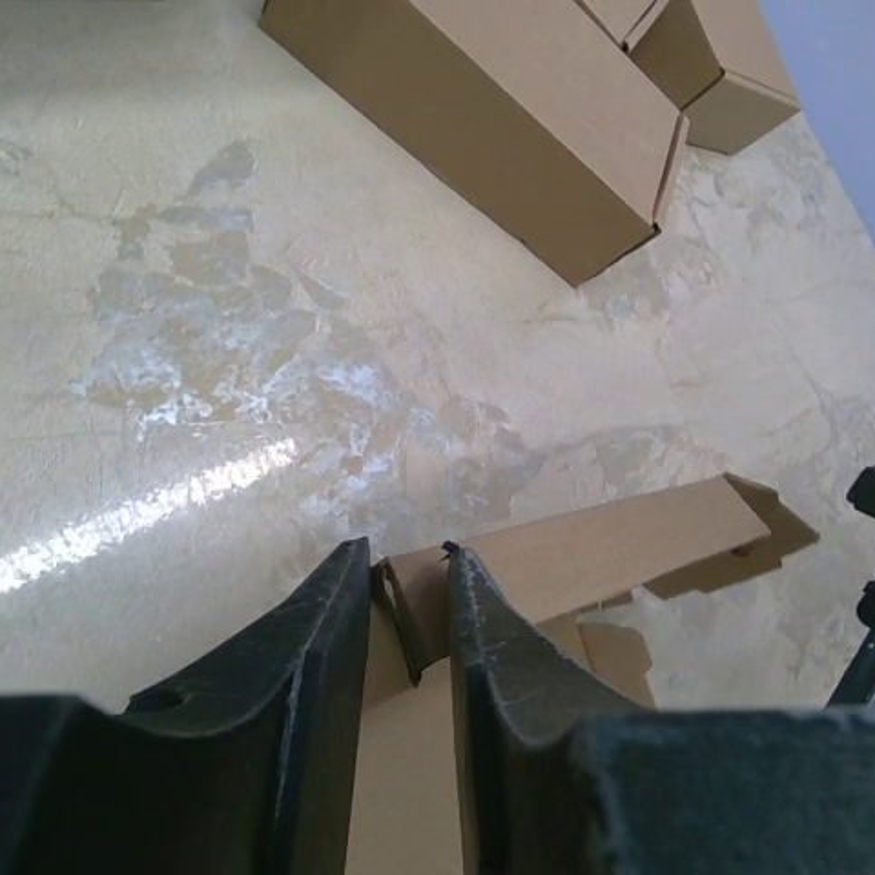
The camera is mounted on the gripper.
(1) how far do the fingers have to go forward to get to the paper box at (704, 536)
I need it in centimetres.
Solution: 3 centimetres or so.
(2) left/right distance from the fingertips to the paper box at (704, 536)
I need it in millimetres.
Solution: My estimate is 80 millimetres to the right.
